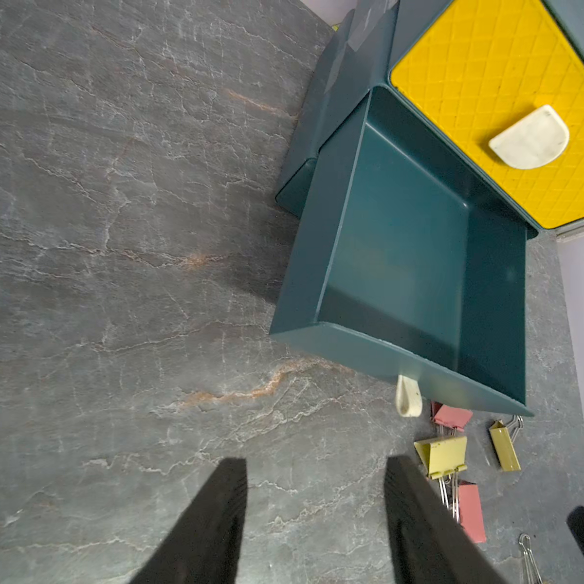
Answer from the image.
| tool tip to the teal drawer at (x=410, y=263) along axis | 198 millimeters |
| the teal drawer at (x=410, y=263) side-to-side offset | right: 86 millimeters |
